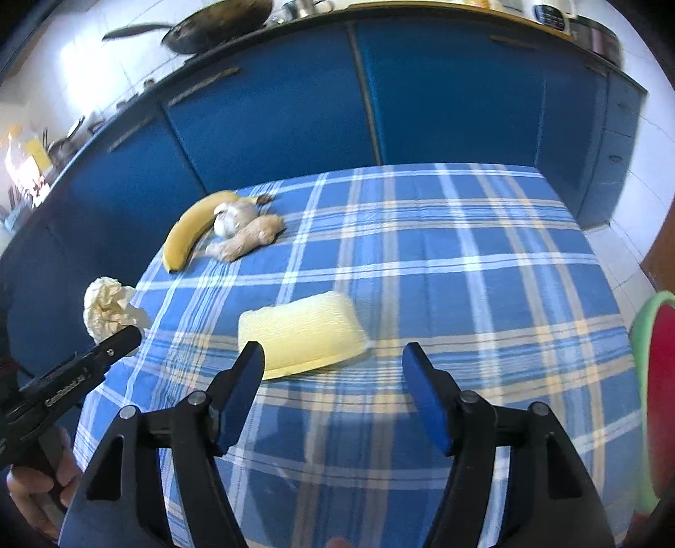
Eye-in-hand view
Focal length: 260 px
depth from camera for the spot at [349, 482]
About 0.113 meters.
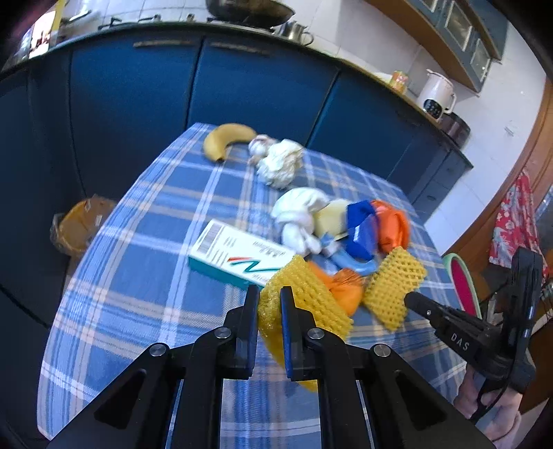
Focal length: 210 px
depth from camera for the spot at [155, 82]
About 0.369 meters.
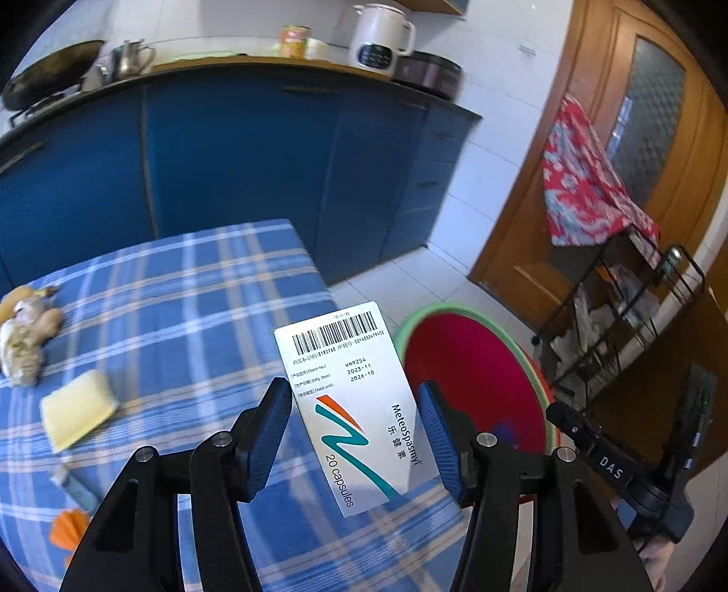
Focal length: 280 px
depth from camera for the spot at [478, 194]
About 1.153 meters.
